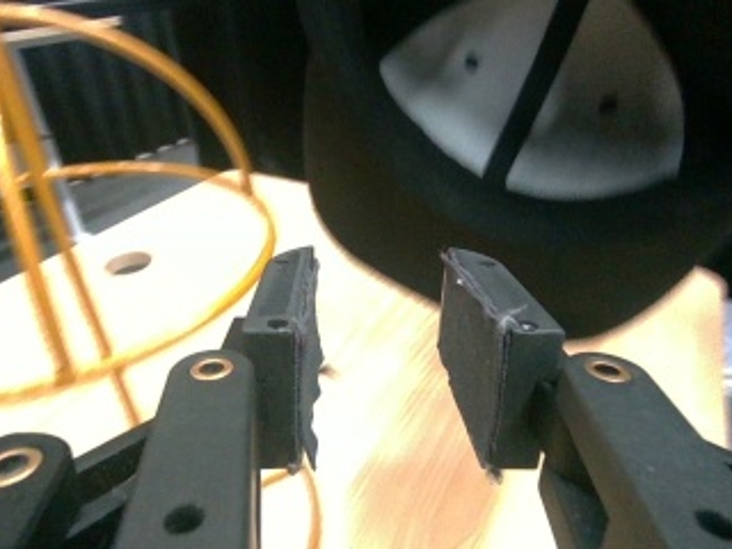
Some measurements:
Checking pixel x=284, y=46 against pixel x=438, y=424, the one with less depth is pixel x=438, y=424.
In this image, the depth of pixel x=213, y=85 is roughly 1.463 metres.
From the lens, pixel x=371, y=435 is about 0.322 metres away.
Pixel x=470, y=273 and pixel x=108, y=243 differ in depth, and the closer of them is pixel x=470, y=273.
